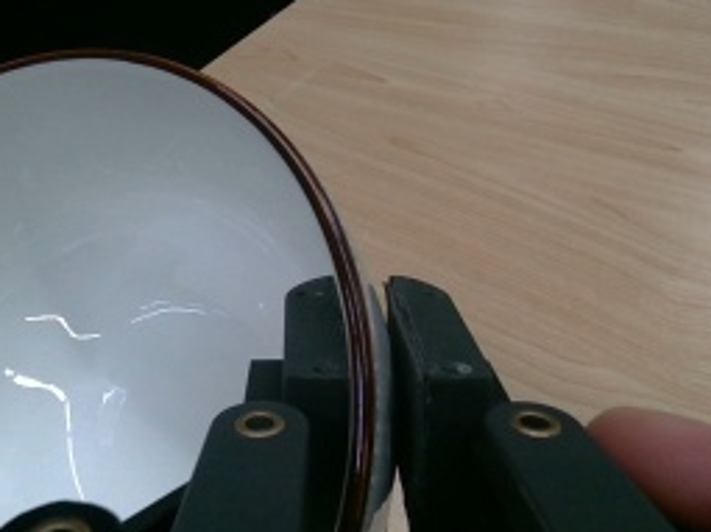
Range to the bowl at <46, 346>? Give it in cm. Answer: 17.2 cm from the camera.
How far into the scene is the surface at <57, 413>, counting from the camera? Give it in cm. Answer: It's about 17.1 cm away.
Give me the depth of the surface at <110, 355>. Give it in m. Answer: I'd say 0.173 m.
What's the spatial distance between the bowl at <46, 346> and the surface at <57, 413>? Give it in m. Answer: About 0.020 m.
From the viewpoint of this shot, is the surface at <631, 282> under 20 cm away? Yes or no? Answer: No
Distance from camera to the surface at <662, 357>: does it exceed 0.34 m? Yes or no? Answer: No
